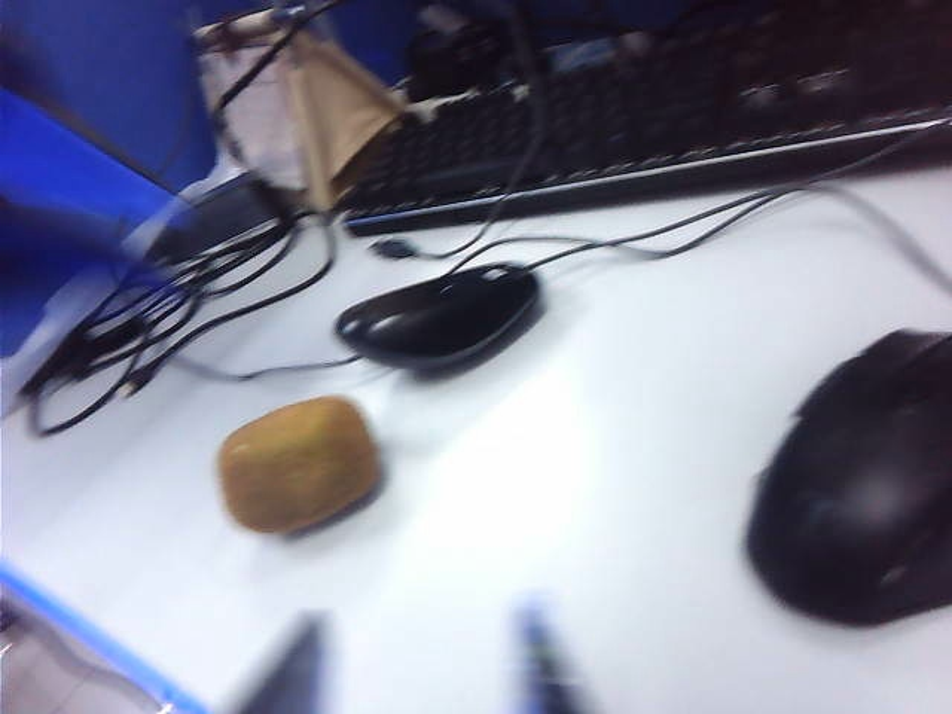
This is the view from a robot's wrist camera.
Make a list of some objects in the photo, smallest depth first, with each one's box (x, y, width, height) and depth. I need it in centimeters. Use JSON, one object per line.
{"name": "black computer mouse", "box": [747, 330, 205, 295], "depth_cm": 19.4}
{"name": "brown potato", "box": [219, 397, 160, 136], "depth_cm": 28.2}
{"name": "black computer mouse", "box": [336, 263, 204, 107], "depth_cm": 33.4}
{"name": "black keyboard", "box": [341, 0, 611, 235], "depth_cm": 37.9}
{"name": "black cable", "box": [171, 356, 190, 26], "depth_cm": 47.4}
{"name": "black cable", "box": [126, 214, 210, 180], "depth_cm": 47.9}
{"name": "black cable", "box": [28, 350, 116, 87], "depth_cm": 51.3}
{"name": "black cable", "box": [213, 0, 134, 126], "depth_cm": 52.1}
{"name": "brown paper bag", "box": [195, 10, 208, 200], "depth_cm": 52.7}
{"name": "black cable", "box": [79, 295, 125, 83], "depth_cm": 54.3}
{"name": "black cable", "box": [176, 219, 110, 47], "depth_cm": 58.2}

